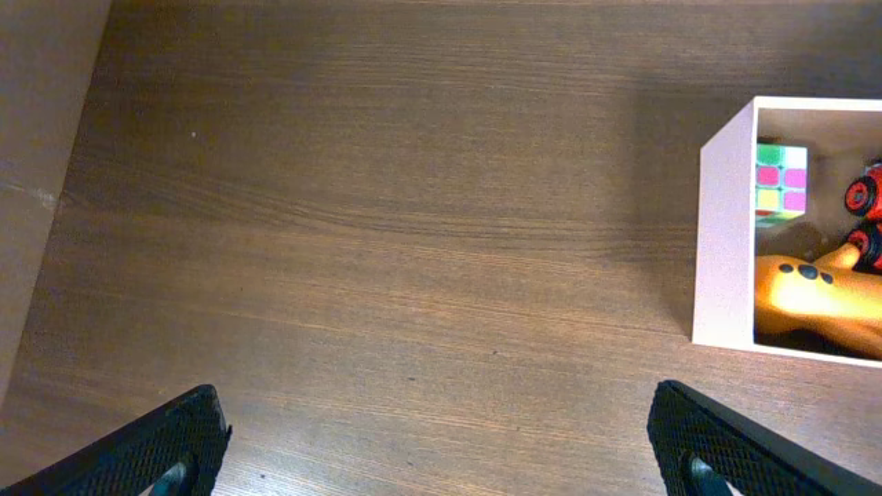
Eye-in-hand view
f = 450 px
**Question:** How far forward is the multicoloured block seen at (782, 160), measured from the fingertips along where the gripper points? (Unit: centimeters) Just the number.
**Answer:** 28.5

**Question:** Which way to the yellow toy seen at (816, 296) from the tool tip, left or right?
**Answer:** right

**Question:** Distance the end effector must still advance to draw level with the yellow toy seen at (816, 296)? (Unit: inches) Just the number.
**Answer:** 8.3

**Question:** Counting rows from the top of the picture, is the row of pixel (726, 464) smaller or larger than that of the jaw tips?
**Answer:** larger

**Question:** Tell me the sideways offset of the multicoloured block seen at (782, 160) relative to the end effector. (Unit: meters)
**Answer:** 0.276 right

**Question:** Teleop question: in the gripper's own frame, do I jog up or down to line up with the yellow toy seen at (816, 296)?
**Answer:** down

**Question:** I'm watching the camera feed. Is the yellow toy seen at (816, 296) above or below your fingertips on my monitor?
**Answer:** above

